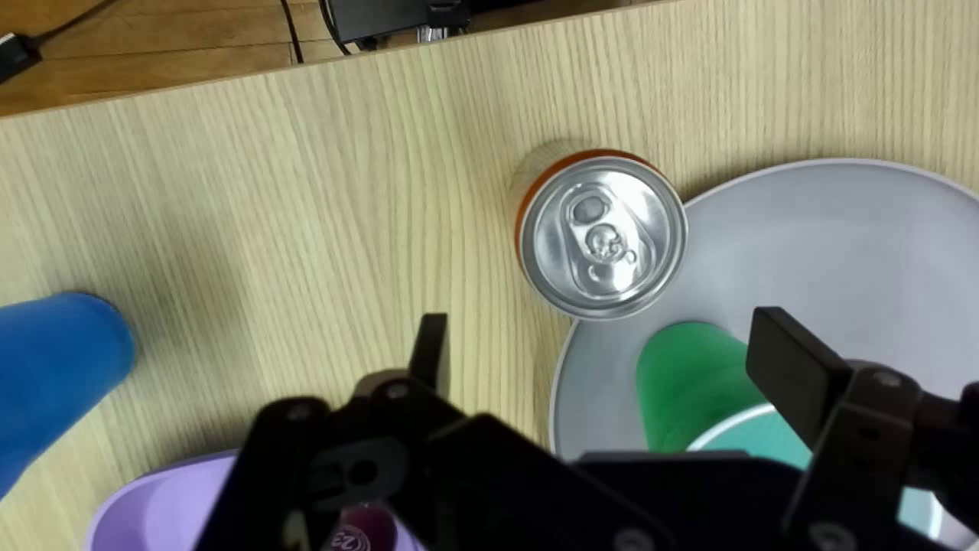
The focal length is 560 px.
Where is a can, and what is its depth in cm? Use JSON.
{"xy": [600, 232], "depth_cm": 17.8}
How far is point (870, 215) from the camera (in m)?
0.276
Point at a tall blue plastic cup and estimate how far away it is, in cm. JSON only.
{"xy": [66, 337], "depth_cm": 25.5}
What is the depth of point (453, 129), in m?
0.271
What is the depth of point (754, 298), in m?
0.288
